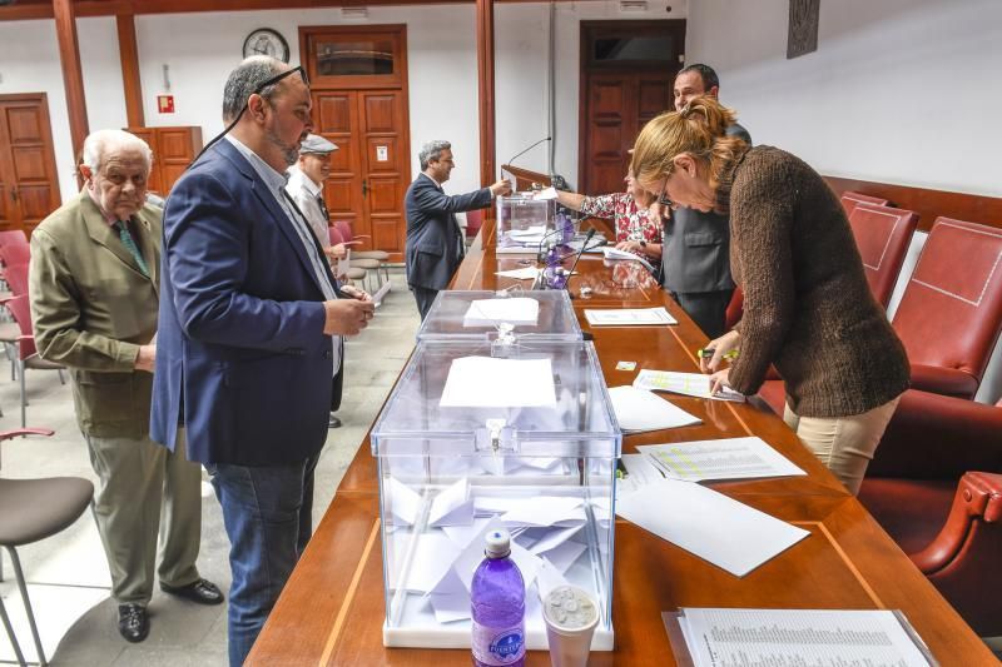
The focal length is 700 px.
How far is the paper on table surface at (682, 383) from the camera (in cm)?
190.7
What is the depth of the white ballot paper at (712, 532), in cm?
122.6
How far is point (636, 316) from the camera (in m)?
2.61
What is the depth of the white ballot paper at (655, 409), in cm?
171.0
